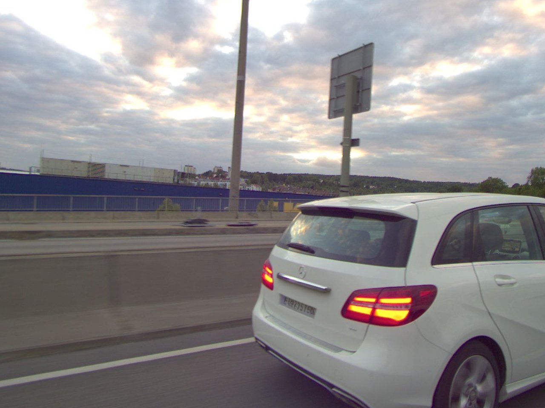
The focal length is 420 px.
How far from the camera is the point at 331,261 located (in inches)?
88.7

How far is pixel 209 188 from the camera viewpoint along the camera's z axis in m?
61.2

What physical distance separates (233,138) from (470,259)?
99.2 feet

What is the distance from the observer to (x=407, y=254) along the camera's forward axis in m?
2.80

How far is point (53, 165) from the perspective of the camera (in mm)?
60953

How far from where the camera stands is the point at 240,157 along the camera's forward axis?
3225 centimetres

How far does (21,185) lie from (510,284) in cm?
5486

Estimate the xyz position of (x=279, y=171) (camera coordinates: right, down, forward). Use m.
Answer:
(0.04, -0.18, 2.37)

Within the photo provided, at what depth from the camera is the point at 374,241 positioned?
2.44m

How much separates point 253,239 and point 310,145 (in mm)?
568

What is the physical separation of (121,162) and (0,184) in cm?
2018

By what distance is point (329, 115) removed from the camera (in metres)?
21.6

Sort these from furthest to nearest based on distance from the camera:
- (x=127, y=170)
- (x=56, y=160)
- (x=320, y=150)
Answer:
(x=127, y=170) > (x=56, y=160) > (x=320, y=150)

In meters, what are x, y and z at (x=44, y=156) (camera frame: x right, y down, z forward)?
(-32.40, -6.54, 59.18)

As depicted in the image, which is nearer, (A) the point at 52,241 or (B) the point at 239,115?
(A) the point at 52,241

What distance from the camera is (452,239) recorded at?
278 cm

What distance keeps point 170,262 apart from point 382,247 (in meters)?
3.44

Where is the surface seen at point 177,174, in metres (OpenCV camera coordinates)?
(-16.18, -4.90, 71.39)

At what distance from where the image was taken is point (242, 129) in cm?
3217

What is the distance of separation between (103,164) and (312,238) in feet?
224

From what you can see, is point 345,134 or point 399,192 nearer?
point 399,192

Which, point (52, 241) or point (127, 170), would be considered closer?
point (52, 241)

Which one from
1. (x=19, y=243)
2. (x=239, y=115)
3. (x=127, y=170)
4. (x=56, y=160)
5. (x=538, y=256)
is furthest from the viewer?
(x=127, y=170)
